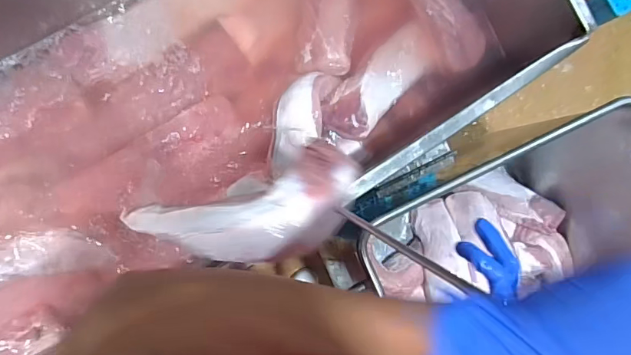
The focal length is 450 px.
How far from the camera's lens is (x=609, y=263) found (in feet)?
3.99

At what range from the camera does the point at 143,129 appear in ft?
3.25

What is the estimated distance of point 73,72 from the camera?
94.5 cm

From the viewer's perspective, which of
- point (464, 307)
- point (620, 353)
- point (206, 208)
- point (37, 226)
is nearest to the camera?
point (620, 353)

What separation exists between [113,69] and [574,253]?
1.31 meters

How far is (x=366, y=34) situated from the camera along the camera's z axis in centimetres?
108.0

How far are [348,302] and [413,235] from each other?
1.14 meters

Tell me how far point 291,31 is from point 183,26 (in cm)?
24.6

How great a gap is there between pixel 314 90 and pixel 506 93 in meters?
0.38

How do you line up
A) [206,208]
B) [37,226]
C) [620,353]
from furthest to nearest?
[37,226], [206,208], [620,353]

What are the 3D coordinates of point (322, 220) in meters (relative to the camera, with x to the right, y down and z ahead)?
(0.007, 0.057, 0.588)

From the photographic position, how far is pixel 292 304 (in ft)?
0.84

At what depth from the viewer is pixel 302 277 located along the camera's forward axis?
141.6 cm

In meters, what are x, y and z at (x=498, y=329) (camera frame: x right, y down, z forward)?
(0.091, 0.076, 0.224)

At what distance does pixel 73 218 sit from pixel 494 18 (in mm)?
1072

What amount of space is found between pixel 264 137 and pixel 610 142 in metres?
0.80

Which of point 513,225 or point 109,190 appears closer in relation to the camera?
point 109,190

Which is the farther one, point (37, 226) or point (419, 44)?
point (419, 44)

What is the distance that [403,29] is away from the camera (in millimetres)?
1098

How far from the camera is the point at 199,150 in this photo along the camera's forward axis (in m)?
0.97

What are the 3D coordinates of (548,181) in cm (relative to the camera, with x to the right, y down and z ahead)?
(66.0, 1.4, 131.5)

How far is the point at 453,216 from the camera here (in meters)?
1.27
